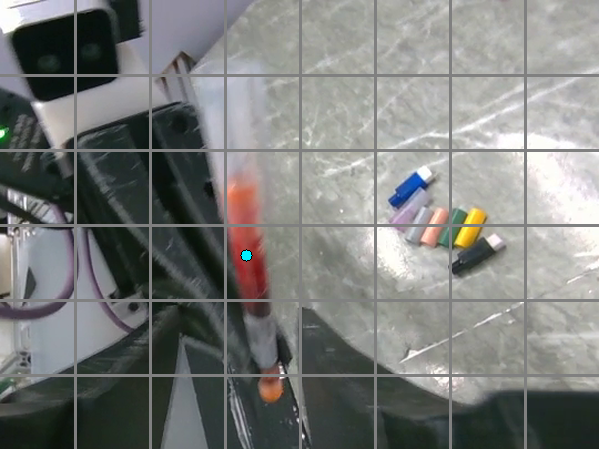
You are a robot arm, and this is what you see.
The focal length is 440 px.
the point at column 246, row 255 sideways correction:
0.4 centimetres to the right
